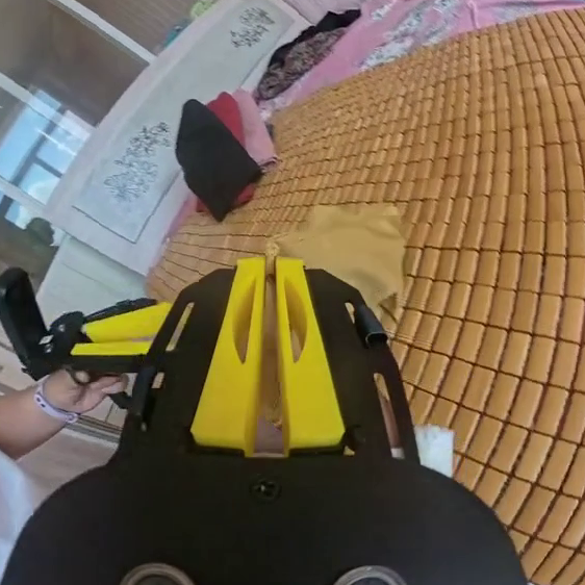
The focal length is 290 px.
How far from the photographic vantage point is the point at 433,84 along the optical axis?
0.388 meters

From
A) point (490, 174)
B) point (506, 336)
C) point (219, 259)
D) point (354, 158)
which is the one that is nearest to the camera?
point (506, 336)

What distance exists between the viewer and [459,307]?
249 mm

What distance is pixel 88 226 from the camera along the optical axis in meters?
0.932

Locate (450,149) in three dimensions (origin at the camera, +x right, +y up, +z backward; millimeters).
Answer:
(214, 182, -328)

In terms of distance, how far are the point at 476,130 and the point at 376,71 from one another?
0.390 metres

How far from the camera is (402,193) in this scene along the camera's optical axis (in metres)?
0.354

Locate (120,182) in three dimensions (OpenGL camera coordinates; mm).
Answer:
(-676, 421, -966)

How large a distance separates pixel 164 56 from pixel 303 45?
637 mm

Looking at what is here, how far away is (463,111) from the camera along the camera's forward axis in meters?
0.324

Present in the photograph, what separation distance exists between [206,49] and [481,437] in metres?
1.596

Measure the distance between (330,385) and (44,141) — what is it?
1450 millimetres

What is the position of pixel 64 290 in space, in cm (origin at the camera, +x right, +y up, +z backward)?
(-96.5, -1.7, -100.5)

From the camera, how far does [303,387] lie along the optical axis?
72 mm

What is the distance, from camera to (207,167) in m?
0.657

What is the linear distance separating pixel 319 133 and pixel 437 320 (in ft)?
1.640

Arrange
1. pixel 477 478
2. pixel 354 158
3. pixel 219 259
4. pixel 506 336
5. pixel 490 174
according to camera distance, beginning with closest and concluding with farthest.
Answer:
pixel 477 478 → pixel 506 336 → pixel 490 174 → pixel 354 158 → pixel 219 259

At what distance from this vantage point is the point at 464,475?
184mm

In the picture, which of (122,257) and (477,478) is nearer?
(477,478)

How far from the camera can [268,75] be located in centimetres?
103.3

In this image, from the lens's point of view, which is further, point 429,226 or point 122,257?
point 122,257

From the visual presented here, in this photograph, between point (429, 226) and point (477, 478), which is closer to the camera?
point (477, 478)

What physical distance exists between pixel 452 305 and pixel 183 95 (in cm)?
131.2
